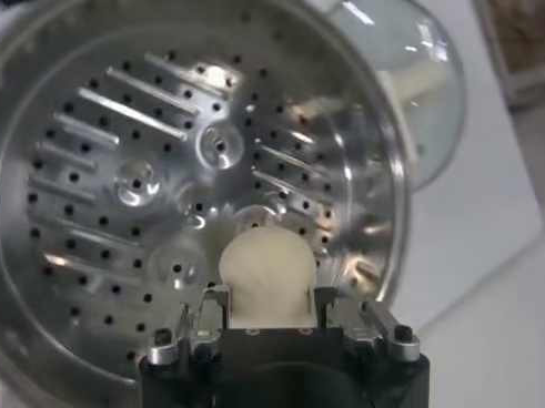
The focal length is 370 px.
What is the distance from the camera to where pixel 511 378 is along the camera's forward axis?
18.21 inches

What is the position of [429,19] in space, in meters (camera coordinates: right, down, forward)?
(0.242, -0.286, 0.581)

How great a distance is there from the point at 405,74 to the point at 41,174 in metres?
0.513

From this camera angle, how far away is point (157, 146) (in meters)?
0.287

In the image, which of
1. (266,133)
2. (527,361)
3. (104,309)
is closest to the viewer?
(104,309)

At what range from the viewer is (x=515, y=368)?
0.474 m

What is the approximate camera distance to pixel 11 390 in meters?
0.225

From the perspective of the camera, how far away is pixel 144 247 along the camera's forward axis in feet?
0.935

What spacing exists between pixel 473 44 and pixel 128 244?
2.145 ft

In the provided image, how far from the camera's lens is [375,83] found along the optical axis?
0.980 feet

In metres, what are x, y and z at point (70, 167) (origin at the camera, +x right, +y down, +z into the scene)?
(-0.156, -0.028, 0.274)

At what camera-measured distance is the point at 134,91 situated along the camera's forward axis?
0.283m

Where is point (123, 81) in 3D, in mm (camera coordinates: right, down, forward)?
(-117, -96, 282)

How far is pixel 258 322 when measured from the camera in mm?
231

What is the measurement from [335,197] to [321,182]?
0.066 ft

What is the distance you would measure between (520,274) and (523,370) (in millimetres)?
223

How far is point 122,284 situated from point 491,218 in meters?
0.622

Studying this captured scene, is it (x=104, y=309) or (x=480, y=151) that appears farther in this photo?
(x=480, y=151)

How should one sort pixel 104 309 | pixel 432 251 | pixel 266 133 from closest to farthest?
pixel 104 309
pixel 266 133
pixel 432 251

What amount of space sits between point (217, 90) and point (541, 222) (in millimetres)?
697

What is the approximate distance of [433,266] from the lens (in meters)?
0.598

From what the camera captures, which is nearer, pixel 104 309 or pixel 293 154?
pixel 104 309

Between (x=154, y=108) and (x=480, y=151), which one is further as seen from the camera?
(x=480, y=151)
